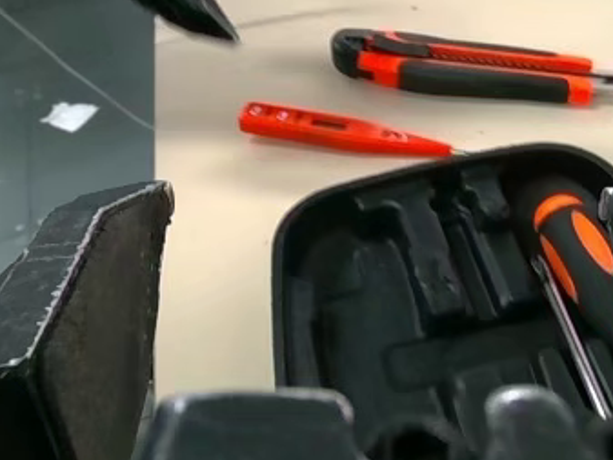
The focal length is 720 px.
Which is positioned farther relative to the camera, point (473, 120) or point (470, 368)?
point (473, 120)

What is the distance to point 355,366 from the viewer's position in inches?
9.96

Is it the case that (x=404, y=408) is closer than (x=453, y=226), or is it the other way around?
(x=404, y=408)

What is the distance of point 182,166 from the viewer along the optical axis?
13.26 inches

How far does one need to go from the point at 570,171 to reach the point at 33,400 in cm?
25.7

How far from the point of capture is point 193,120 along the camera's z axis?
35.9 centimetres

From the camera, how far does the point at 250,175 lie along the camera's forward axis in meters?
0.327

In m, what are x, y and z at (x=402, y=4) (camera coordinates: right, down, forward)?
(0.055, -0.130, 0.404)

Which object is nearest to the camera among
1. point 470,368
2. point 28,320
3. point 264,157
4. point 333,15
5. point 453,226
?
point 28,320

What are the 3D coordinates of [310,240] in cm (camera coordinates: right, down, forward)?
(0.2, 0.4, 28.0)

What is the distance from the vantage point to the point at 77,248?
0.072m

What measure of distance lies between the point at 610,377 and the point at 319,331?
0.097 m

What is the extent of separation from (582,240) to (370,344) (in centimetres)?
8.4

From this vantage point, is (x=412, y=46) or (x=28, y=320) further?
(x=412, y=46)

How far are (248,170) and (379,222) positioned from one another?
0.075 metres

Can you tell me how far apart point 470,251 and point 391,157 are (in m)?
0.072

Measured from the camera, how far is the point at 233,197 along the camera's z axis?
31.8 centimetres

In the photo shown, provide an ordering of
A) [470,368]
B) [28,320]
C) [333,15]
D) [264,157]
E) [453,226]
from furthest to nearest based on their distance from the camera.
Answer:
[333,15], [264,157], [453,226], [470,368], [28,320]

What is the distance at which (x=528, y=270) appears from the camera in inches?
10.30

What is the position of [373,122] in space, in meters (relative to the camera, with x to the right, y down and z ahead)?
(0.032, -0.052, 0.343)

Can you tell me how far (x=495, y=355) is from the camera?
24.6 centimetres

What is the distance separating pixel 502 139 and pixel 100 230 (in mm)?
274

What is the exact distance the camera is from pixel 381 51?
1.178ft
